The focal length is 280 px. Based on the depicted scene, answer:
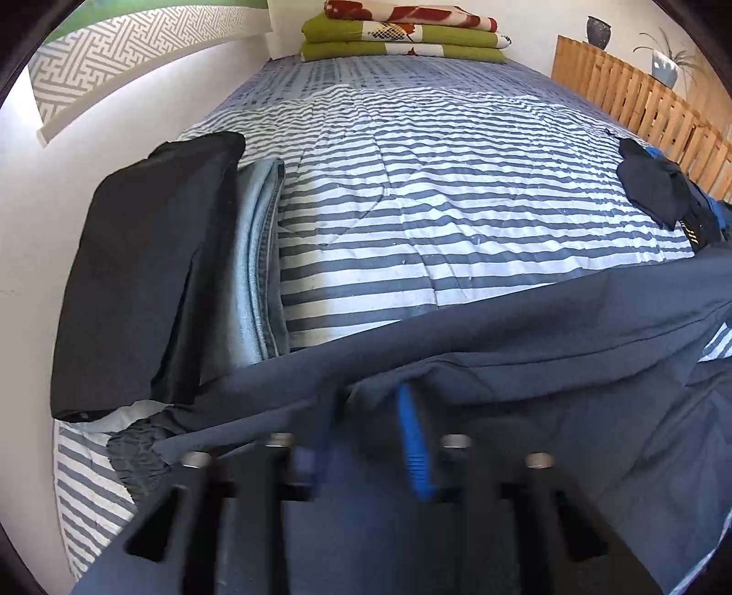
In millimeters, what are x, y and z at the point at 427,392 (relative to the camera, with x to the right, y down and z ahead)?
(24, 32, 111)

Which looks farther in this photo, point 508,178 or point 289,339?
point 508,178

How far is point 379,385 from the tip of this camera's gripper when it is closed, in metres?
0.006

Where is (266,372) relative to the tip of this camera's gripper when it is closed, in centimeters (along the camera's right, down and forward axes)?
(-5.0, -0.6, 0.2)

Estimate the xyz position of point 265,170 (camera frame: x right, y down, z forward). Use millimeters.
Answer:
(-94, -132, 224)

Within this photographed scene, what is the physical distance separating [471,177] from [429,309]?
0.18 metres

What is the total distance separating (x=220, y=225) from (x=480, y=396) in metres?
0.19

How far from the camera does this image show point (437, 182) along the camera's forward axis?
0.27 meters

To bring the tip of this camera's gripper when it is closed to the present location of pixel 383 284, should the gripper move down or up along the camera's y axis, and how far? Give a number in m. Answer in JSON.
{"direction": "up", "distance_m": 0.057}

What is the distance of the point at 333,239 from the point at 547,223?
0.707 ft

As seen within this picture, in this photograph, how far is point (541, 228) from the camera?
23.2cm

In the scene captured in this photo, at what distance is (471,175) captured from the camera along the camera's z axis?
0.28m

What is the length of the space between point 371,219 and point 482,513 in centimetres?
23.7

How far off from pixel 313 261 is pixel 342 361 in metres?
0.12

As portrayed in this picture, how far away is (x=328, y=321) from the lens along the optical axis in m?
0.20

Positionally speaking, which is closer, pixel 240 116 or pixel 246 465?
pixel 246 465

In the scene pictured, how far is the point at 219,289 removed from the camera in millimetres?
153

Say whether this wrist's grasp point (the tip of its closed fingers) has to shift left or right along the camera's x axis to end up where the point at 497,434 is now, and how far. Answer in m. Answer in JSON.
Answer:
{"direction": "right", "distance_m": 0.073}

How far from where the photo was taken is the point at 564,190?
26.6 cm

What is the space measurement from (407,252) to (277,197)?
125mm

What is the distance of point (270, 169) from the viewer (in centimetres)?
23.0

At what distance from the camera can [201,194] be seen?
0.18m

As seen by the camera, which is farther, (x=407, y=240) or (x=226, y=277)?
(x=407, y=240)

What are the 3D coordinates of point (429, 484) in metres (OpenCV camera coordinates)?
(0.015, 0.042, 0.060)

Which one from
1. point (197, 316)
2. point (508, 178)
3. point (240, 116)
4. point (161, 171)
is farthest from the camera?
point (240, 116)

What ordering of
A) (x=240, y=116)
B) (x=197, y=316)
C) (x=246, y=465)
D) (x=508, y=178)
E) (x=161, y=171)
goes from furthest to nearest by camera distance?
(x=240, y=116) → (x=508, y=178) → (x=161, y=171) → (x=197, y=316) → (x=246, y=465)

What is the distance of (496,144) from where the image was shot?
31.7cm
